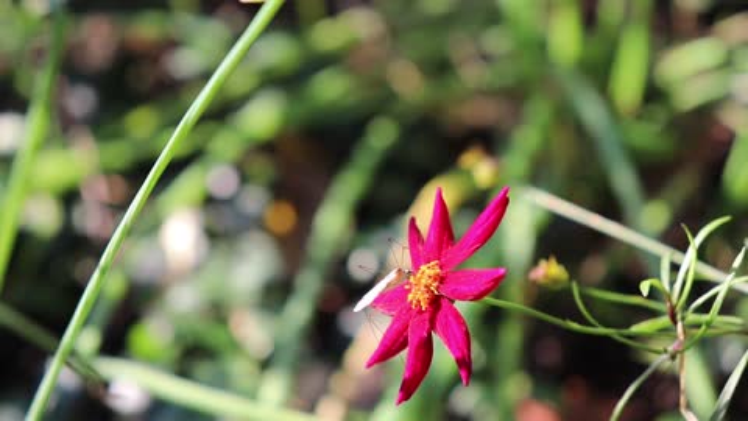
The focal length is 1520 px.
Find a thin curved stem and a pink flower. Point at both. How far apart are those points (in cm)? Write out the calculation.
Thin curved stem: pixel (563, 321), depth ~ 28.8 cm
Pink flower: pixel (437, 293), depth ~ 28.6 cm
Gap in the image plane ~ 2.5 cm
Depth gap = 28.8 - 28.6 = 0.2 cm
Total distance = sqrt(gap in the image plane**2 + depth gap**2) = sqrt(2.5**2 + 0.2**2) = 2.5 cm
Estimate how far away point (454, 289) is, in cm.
28.1
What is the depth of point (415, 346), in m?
0.28
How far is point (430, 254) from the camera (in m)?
0.29
